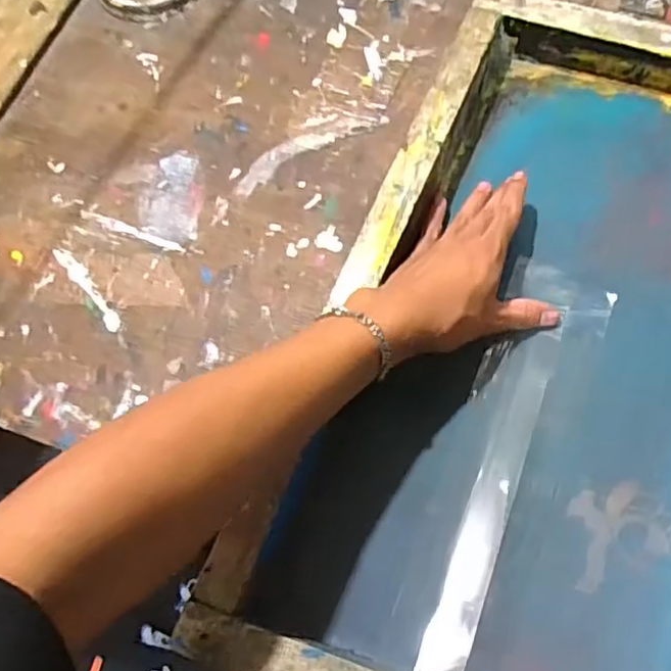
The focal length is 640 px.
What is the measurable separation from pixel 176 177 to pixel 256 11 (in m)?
0.184

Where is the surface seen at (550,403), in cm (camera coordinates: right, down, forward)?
(15.0, 4.8, 42.6)

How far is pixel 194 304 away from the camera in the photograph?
1.690 ft

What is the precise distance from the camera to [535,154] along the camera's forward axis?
52.6 cm

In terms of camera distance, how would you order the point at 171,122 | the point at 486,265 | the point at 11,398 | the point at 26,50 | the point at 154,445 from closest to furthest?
the point at 154,445, the point at 486,265, the point at 11,398, the point at 171,122, the point at 26,50

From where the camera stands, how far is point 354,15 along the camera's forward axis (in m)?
0.625

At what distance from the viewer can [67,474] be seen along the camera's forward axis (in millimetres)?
281

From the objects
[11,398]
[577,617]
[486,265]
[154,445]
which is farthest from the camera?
[11,398]

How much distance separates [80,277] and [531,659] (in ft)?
1.428

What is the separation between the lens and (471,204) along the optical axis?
1.636 feet

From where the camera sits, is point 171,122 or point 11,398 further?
point 171,122

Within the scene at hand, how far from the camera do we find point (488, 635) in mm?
355

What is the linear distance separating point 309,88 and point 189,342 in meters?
0.250

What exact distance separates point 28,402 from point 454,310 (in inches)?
12.48

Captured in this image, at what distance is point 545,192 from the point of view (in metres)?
0.507

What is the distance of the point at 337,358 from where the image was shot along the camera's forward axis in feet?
1.188

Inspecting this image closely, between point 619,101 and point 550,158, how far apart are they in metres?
0.085

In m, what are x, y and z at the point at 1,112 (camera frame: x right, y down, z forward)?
(-0.277, -0.182, 0.635)

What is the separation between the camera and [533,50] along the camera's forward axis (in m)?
0.559

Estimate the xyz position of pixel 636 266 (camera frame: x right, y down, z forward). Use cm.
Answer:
(22.6, -5.2, 46.3)

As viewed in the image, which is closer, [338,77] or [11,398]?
[11,398]

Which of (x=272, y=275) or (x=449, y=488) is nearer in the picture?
(x=449, y=488)

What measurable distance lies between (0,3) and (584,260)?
23.03 inches
